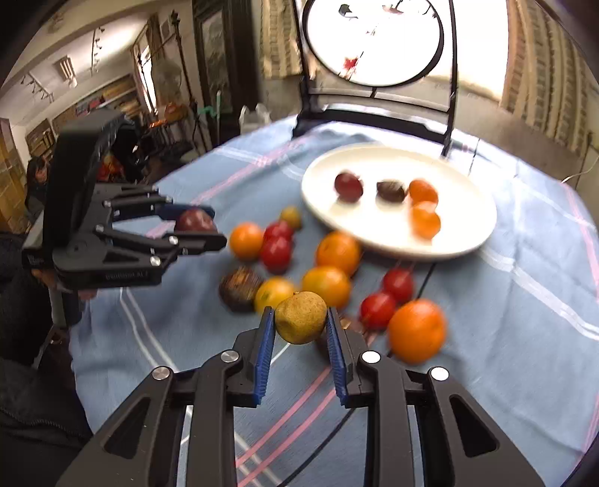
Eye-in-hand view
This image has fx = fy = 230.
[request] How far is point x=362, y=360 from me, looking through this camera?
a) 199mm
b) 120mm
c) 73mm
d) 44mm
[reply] c
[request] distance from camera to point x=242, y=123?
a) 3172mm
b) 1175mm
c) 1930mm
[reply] b
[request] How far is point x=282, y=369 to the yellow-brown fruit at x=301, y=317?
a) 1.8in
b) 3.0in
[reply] b
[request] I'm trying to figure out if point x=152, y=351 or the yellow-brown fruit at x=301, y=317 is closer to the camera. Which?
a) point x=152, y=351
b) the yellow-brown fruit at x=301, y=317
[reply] b
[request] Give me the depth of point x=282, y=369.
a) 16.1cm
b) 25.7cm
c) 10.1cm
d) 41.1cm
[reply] a
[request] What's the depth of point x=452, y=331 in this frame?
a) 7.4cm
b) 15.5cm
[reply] b
